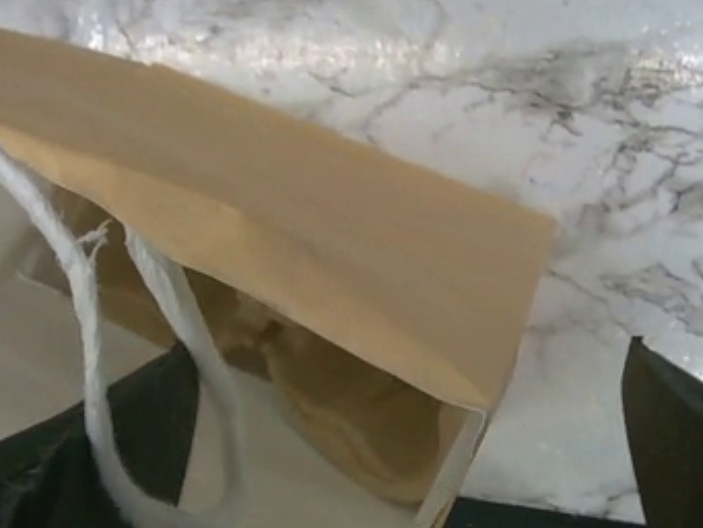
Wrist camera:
Verify: the surface at x=341, y=436 has smaller depth from the camera than the surface at x=609, y=477.
1. Yes
2. No
=> 1
Let me know the depth of the surface at x=407, y=38.
1. 0.04 m
2. 0.17 m
3. 0.08 m
4. 0.37 m
=> 4
So how far away from us is the surface at x=306, y=390 in this picture?
1. 0.08 m
2. 0.04 m
3. 0.33 m
4. 0.16 m
=> 3
